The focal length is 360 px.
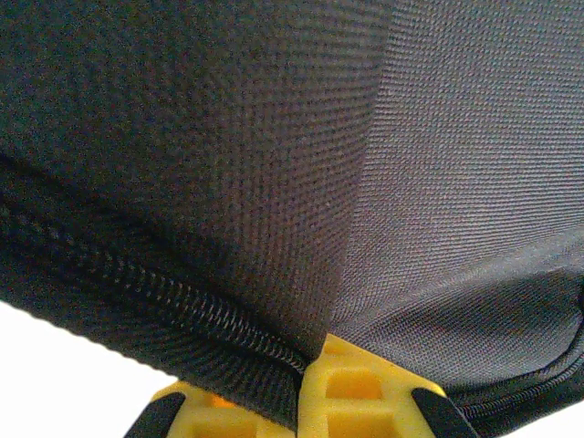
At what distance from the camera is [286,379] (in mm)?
67

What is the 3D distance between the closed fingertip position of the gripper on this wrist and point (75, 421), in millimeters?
145

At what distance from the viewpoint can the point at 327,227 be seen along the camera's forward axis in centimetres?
7.4

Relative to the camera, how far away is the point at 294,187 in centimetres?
6.6

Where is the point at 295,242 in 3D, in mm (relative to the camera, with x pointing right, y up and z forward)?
(1, -5, 69)

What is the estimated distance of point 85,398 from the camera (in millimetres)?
170

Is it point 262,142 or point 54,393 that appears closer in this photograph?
point 262,142

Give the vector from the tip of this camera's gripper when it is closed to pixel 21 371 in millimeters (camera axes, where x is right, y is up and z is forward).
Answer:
(-120, -32, 62)

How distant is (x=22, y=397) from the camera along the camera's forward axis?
0.159 metres

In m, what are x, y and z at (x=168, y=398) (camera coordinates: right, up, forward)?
(-0.022, -0.031, 0.062)

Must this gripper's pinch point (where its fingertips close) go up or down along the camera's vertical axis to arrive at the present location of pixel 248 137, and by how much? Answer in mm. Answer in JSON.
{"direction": "up", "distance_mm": 48}

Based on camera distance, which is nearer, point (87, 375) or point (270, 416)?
point (270, 416)

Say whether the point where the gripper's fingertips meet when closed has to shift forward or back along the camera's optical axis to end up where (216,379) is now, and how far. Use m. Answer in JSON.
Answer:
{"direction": "back", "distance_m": 0.038}

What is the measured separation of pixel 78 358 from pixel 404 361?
144mm

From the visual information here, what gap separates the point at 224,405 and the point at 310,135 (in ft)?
0.162

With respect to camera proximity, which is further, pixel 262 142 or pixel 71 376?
pixel 71 376

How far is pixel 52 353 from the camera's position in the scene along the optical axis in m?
0.159

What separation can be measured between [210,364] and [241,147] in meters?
0.035

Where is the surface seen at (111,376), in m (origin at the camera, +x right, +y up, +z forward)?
(-0.088, -0.077, 0.172)

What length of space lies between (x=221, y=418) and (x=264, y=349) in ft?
0.044

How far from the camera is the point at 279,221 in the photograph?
2.61 inches

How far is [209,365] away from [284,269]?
22mm

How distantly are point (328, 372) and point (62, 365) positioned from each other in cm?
14.9

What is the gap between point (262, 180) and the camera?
0.206 feet

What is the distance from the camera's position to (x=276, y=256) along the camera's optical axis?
0.068 metres
